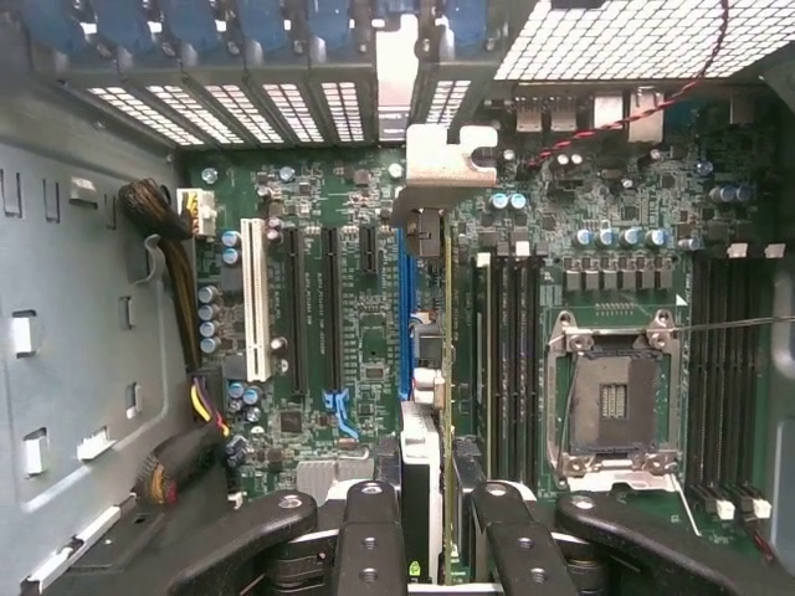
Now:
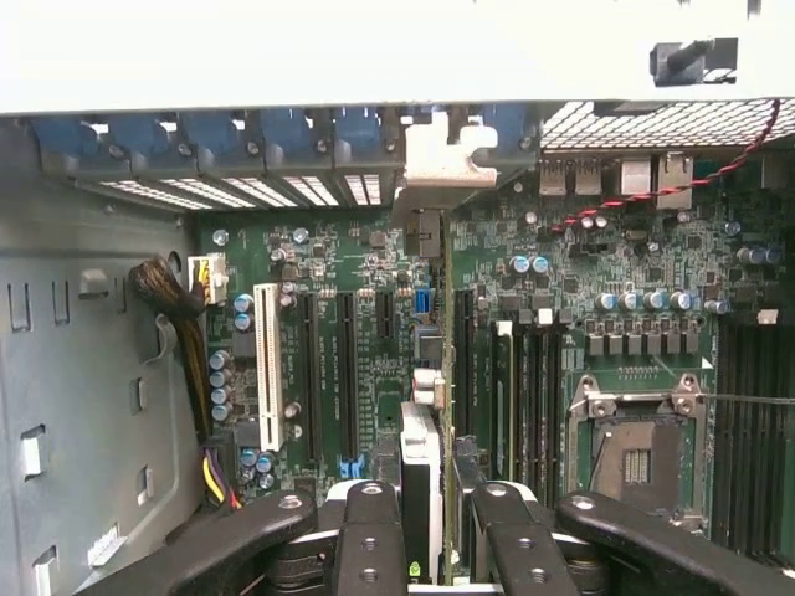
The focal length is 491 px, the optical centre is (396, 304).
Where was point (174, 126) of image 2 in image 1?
[159, 26]
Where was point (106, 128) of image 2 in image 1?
[94, 27]
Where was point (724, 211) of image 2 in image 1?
[697, 152]
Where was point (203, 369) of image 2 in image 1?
[191, 300]
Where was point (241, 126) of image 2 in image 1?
[223, 27]
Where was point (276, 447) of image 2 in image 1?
[262, 378]
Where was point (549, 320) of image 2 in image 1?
[527, 253]
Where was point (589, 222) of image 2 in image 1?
[565, 160]
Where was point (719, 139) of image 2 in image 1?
[688, 71]
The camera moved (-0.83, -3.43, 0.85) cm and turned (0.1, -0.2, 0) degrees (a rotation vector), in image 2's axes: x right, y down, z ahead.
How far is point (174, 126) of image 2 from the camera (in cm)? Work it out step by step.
In image 1: (159, 26)
Lens distortion: small
With the camera's turn undone = (159, 26) rotated by (-0.1, 0.2, 0) degrees = (161, 28)
Shift in y = 28 − 126 = -98 px
Pixels from centre = 28 − 304 = -276 px
Depth = (focal length × move down − pixels from centre × move ahead) / shift = (491 × (-3.43) − (-276) × 0.85) / (-98) = (-1684.13 − (-234.6)) / (-98) = -1449.53 / (-98) = 14.8 cm
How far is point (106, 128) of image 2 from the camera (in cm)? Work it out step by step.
In image 1: (94, 27)
Lens distortion: small
With the camera's turn undone = (94, 27) rotated by (-0.1, 0.2, 0) degrees = (97, 29)
Shift in y = 29 − 128 = -99 px
Pixels from centre = 29 − 304 = -275 px
Depth = (focal length × move down − pixels from centre × move ahead) / shift = (491 × (-3.43) − (-275) × 0.85) / (-99) = (-1684.13 − (-233.75)) / (-99) = -1450.38 / (-99) = 14.7 cm
